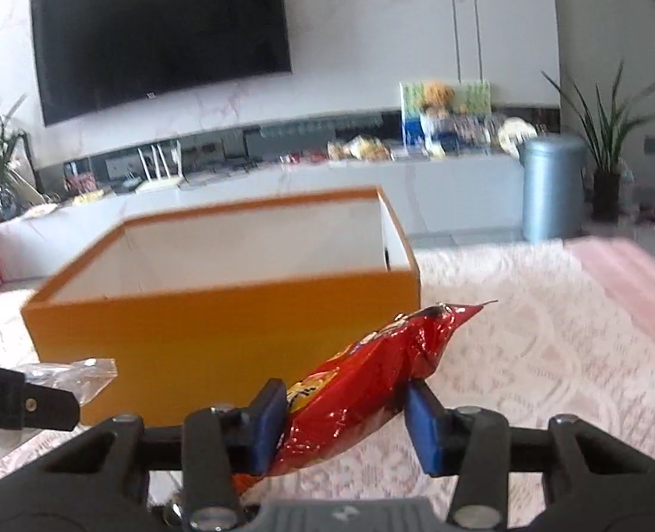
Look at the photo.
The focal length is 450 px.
straight-line distance the spot at pixel (531, 198) to the red snack bag at (372, 371) (feet):
5.3
more distant of the spot at pixel (130, 168) / the red snack bag at (372, 371):
spot at pixel (130, 168)
the spot at pixel (311, 342) depth (from camera) (feet):
0.9
